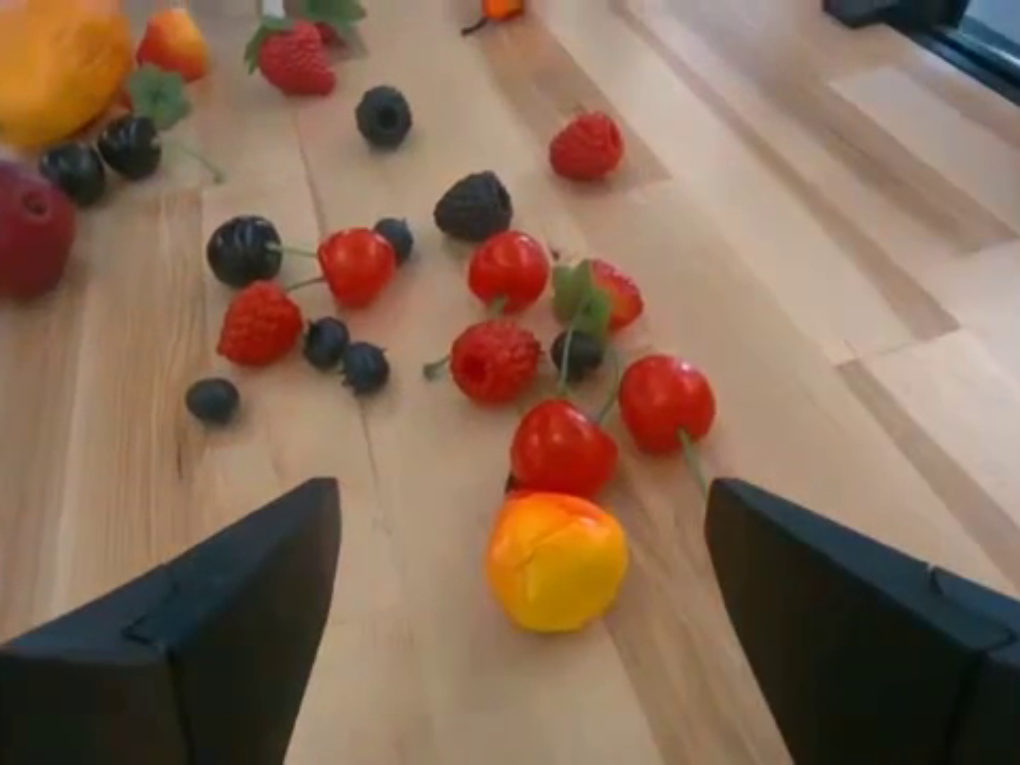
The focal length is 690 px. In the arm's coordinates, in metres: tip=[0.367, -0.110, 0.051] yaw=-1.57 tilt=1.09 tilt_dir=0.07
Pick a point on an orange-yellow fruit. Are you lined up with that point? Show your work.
Orange-yellow fruit: at (557, 557)
Going straight down, the gripper lands at: (549, 622)
Gap right in the image ~ 0.003 m
Gap up in the image ~ 0.010 m
Image right, in the arm's axes = (cos(yaw), sin(yaw)) = (cos(-1.57), sin(-1.57)) = (0.001, -1.000)
Image up, in the arm's axes = (-sin(yaw), cos(yaw)) = (1.000, 0.001)
Move = gap right * image right + gap up * image up = 0.003 * (0.001, -1.000) + 0.010 * (1.000, 0.001) = (0.010, -0.003) m
Target = tip + move = (0.367, -0.110) + (0.010, -0.003) = (0.377, -0.113) m
Length of the move = sqrt(0.010**2 + (-0.003)**2) = 0.010 m
Lined up (within 0.02 m)? 0.010 < 0.02, so yes
